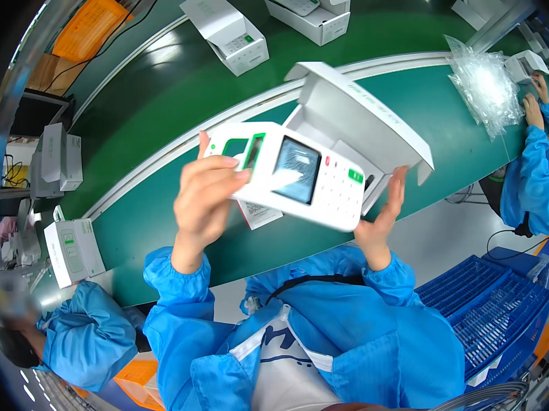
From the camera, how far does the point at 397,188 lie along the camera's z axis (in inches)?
9.21

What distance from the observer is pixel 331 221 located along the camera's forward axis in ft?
0.650

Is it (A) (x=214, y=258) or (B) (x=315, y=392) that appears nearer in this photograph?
(B) (x=315, y=392)

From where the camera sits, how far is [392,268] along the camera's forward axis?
1.066ft

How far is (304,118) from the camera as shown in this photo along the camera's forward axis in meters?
0.367

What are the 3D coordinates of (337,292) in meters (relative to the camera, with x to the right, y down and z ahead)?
(0.092, 0.128, 0.281)

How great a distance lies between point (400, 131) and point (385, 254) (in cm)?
23.1

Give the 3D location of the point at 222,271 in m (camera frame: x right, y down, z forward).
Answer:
(-0.111, 0.137, 0.418)

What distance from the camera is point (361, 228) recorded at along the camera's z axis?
0.312 metres

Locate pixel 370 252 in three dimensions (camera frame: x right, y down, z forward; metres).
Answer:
(0.167, 0.082, 0.334)

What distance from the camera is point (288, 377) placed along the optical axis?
16.8 cm

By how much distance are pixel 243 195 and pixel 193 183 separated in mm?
48

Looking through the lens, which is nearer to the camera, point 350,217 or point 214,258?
point 350,217

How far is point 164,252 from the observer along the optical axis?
304mm

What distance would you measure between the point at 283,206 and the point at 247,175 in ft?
0.132

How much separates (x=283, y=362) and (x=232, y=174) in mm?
204

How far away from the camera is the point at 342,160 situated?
0.690 feet

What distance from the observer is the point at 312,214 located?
19.1 cm

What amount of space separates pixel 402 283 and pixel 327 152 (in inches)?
10.65

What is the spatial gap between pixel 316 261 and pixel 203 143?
351 mm
